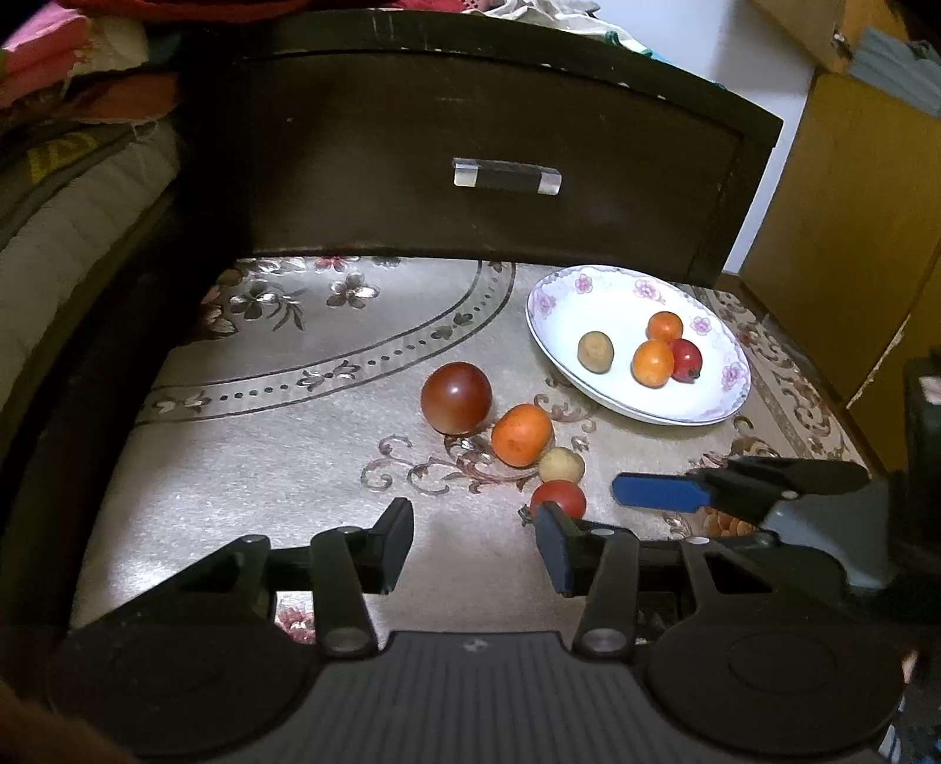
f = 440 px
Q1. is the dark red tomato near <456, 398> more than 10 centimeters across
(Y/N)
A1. N

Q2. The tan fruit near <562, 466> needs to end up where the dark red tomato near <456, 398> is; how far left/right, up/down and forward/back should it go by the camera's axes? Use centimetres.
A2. 5.7 to the left, 3.6 up, 0.8 forward

